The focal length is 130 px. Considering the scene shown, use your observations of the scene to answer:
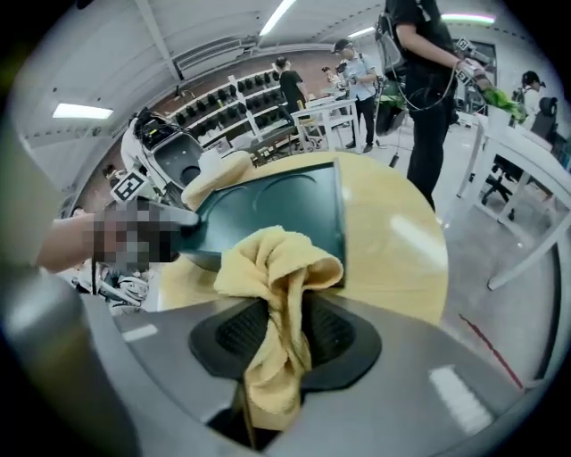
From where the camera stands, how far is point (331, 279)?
9.0 centimetres

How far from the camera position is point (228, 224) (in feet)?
0.586

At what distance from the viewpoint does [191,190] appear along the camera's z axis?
0.296m

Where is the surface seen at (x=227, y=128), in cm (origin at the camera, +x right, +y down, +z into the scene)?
(-133.5, -201.9, 242.3)

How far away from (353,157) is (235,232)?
0.355 m

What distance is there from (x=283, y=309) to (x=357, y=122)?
2289 millimetres

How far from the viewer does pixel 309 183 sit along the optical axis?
17.3 cm

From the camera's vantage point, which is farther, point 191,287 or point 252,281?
point 191,287

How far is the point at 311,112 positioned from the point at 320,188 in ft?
6.185

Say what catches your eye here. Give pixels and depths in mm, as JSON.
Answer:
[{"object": "cloth", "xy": [277, 299], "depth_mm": 89}]

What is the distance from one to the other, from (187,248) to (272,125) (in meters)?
3.596

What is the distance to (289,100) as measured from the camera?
8.544ft

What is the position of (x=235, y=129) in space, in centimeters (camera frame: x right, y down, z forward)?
(-120.9, -202.8, 253.0)

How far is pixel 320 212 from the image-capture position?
0.457 feet

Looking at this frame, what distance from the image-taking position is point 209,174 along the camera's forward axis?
1.017 feet

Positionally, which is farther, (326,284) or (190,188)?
(190,188)

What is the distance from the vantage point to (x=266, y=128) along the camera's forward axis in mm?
2827

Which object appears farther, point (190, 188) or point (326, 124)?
point (326, 124)
